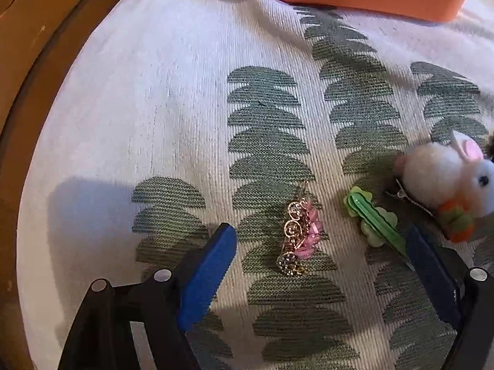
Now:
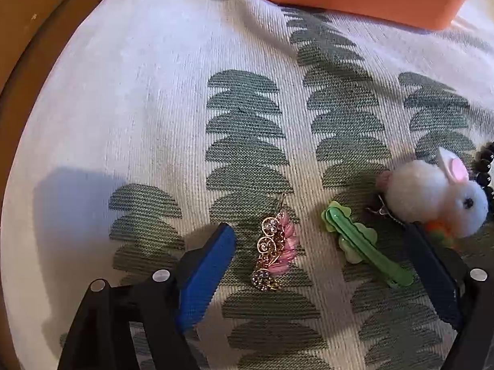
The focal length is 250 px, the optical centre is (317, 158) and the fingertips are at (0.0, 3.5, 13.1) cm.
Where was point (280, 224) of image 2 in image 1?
[305, 209]
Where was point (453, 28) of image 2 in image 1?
[459, 19]
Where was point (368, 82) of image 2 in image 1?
[382, 73]
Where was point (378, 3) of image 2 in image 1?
out of view
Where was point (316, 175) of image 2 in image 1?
[336, 162]
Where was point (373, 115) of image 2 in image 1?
[389, 104]
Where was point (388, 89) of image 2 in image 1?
[402, 78]
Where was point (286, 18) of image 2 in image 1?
[299, 16]
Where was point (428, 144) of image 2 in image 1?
[443, 129]
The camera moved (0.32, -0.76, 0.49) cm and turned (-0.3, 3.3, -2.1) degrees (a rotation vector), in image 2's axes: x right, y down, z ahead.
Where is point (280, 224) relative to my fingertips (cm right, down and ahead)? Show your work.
Same point in image 1: (305, 209)
Lens distortion: too large to triangulate
Depth ≈ 11.7 cm
Right of the camera = (x − centre x) × depth / focal length = (280 − 317) × 11.7 / 250 = -1.7 cm
Down from the camera = (y − centre y) × depth / focal length = (224 − 158) × 11.7 / 250 = 3.1 cm
From the fingertips = (right, down, depth) − fingertips = (-1.7, 3.1, 11.7) − (0.0, 3.5, 13.1) = (-1.7, -0.4, -1.4) cm
Is that point where the fingertips would close? yes
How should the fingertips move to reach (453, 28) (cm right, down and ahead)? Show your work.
Same point in image 1: (459, 19)
Lens distortion: too large to triangulate
Depth ≈ 19.8 cm
Right of the camera ≈ 13.7 cm
Down from the camera ≈ -13.1 cm
From the fingertips = (right, down, depth) − fingertips = (13.7, -13.1, 19.8) − (0.0, 3.5, 13.1) = (13.7, -16.6, 6.7) cm
Is that point where the fingertips would close? no
